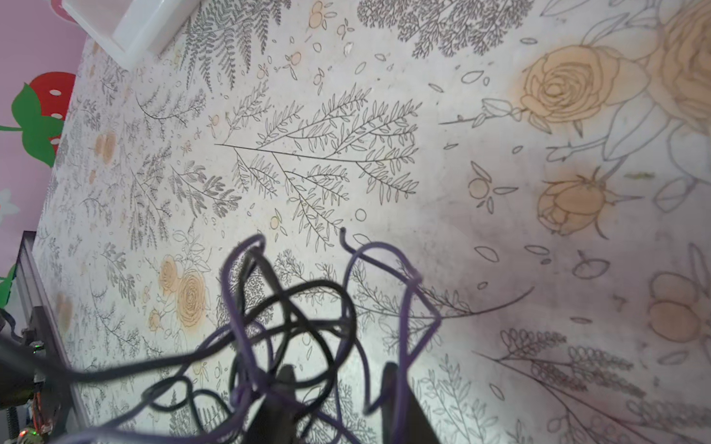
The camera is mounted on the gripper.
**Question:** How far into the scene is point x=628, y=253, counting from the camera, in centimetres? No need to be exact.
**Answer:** 10 cm.

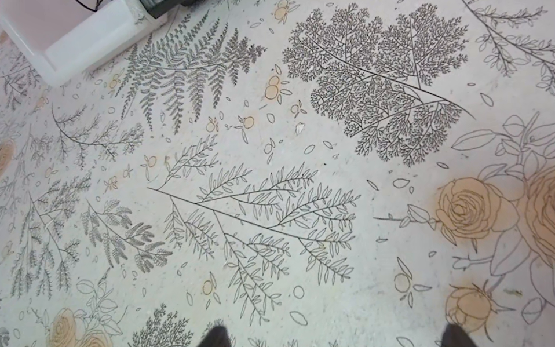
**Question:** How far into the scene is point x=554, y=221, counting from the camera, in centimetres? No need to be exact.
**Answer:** 15 cm.

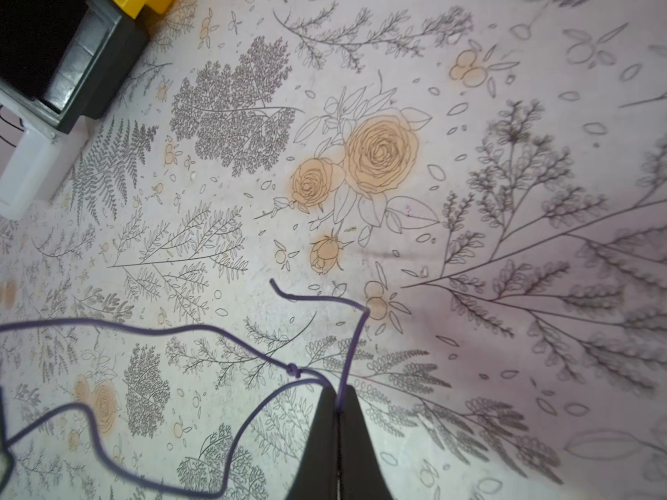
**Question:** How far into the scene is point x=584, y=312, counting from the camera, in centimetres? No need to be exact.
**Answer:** 10 cm.

